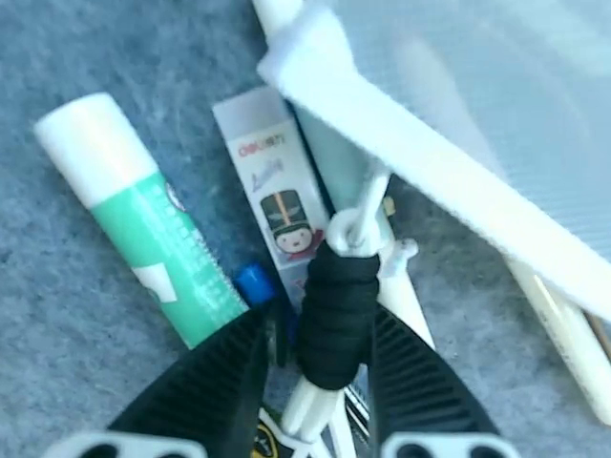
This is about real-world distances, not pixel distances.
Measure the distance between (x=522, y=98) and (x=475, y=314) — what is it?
0.060 metres

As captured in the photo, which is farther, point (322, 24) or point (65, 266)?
point (65, 266)

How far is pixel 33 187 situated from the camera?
4.58 inches

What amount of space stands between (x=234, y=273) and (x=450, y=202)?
67 mm

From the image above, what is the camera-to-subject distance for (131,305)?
127 millimetres

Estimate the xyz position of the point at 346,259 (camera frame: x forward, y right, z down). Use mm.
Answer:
(96, 7, 7)

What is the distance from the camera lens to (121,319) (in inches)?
5.07

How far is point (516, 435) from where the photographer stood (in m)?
0.139

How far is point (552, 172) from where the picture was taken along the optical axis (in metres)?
0.112

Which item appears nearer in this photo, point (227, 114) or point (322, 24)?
point (322, 24)

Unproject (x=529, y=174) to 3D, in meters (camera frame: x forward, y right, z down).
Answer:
(0.112, 0.055, -0.014)

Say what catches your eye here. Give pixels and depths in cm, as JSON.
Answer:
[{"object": "blue cap", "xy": [255, 283], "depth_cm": 11.7}]

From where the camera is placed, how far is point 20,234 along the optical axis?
121 mm

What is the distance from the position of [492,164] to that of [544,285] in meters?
0.035

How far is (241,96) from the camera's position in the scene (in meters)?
0.094

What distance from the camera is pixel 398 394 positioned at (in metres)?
0.088

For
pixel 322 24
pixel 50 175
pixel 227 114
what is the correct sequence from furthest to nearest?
1. pixel 50 175
2. pixel 227 114
3. pixel 322 24

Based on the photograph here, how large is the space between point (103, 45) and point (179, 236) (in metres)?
0.050
